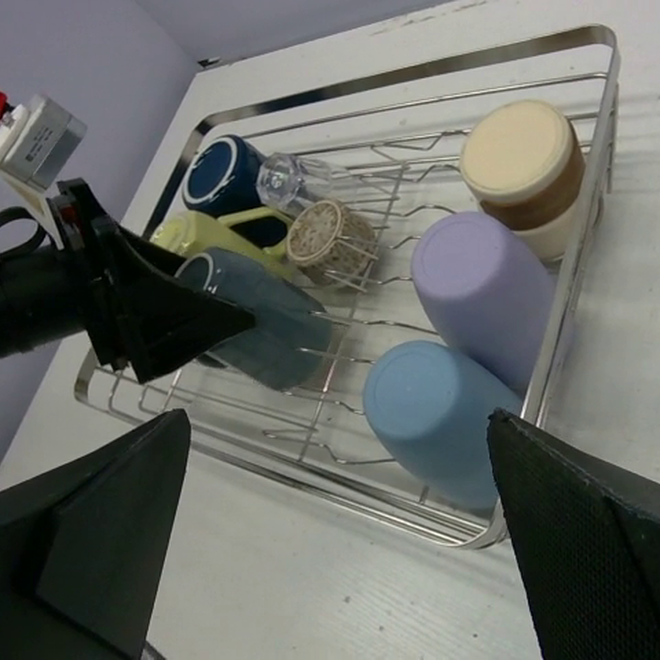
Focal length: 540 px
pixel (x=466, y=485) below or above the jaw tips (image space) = Below.
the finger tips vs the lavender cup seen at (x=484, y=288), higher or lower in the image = Lower.
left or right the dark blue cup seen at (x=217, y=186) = Left.
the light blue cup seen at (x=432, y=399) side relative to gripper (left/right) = Right.
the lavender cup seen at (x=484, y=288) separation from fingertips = 5 in.
